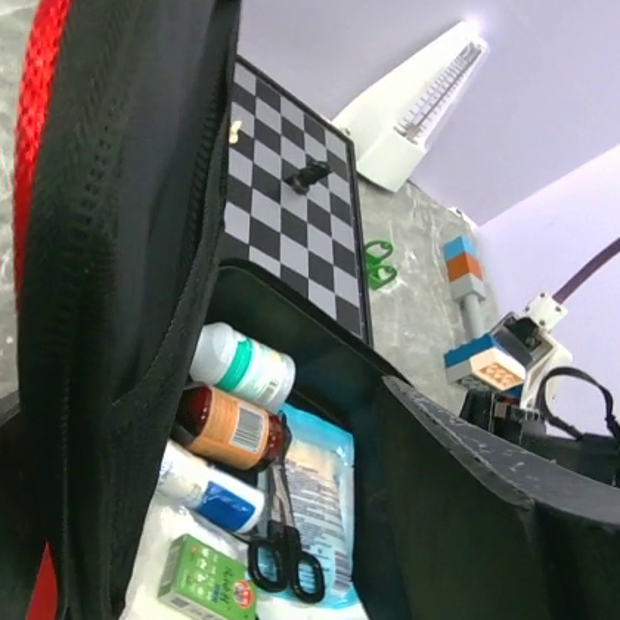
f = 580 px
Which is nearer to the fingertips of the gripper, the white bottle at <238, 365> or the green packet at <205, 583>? the green packet
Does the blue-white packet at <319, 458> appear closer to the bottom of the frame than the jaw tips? yes
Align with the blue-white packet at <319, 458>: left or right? right
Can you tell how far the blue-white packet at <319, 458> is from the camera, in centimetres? 45.3 centimetres
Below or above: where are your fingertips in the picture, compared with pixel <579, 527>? above
